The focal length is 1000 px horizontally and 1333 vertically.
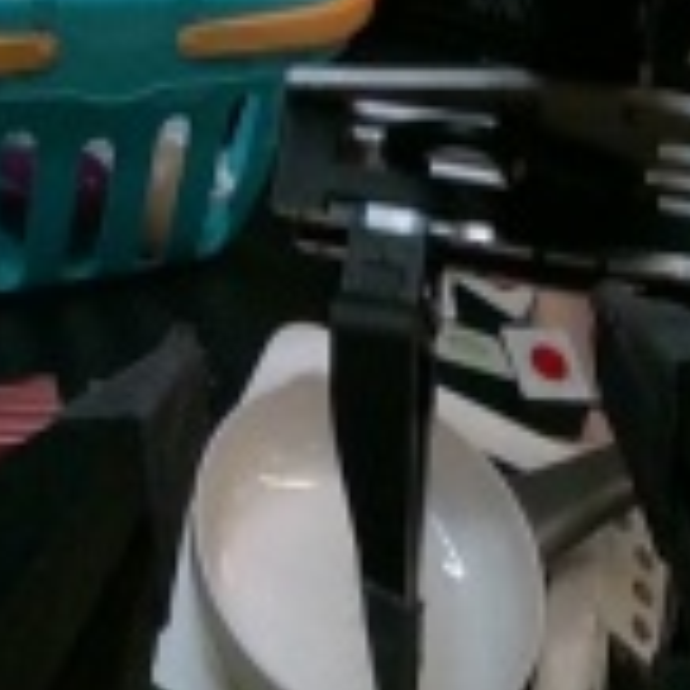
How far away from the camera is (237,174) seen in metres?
0.427

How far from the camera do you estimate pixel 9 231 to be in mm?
395

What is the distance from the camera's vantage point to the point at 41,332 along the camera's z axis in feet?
1.338

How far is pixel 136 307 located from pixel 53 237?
0.044 metres

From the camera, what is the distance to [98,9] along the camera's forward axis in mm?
336

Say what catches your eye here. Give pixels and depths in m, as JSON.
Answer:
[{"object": "white dish", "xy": [288, 572], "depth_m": 0.328}]

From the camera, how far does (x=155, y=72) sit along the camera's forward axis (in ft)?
1.192

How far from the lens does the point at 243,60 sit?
1.239ft

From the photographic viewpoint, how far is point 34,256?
0.401m

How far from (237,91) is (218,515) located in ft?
0.442

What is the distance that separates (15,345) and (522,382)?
21.4cm

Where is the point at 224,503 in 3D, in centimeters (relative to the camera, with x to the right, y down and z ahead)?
(-3.8, 3.7, 32.6)

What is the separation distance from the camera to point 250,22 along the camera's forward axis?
0.368 m

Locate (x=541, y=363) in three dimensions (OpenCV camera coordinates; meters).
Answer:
(0.090, 0.006, 0.456)
